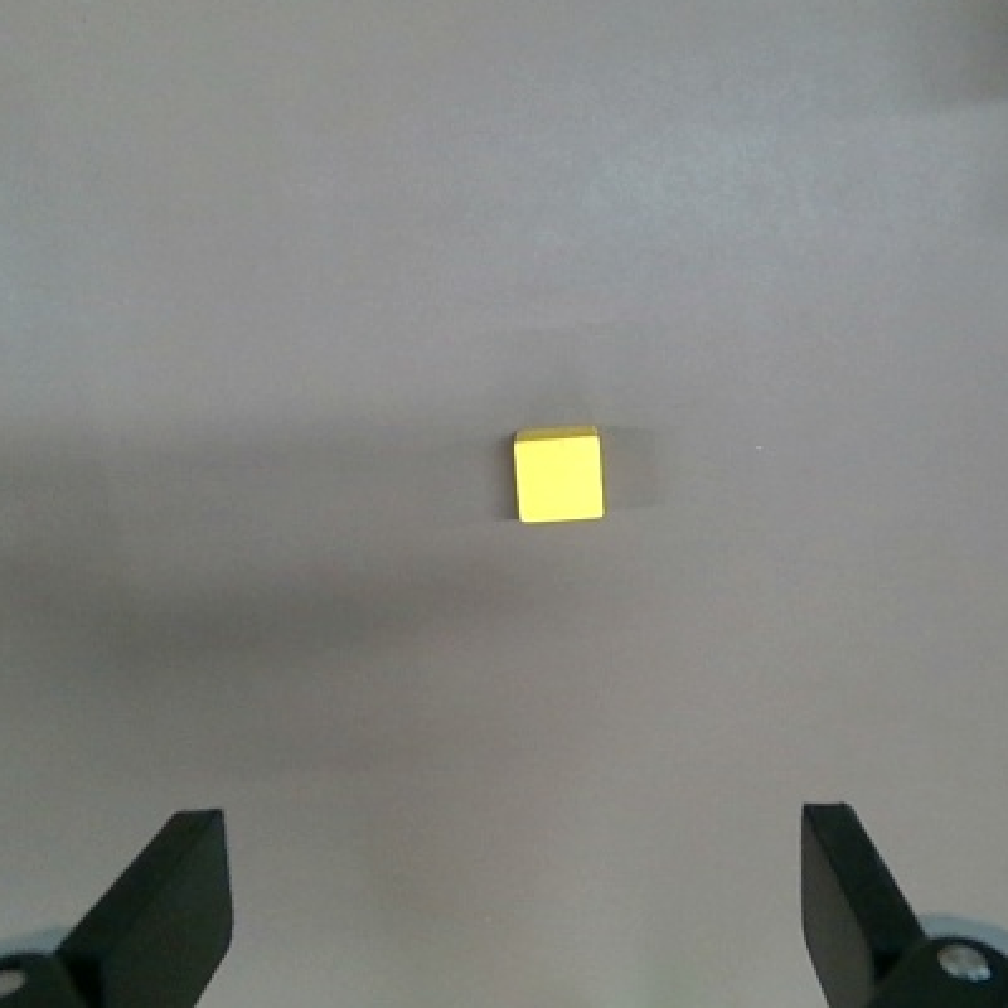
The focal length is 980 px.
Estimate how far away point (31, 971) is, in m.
0.10
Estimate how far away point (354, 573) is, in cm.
63.0
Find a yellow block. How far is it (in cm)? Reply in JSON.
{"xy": [555, 459], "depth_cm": 56.6}
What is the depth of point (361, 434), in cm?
61.3
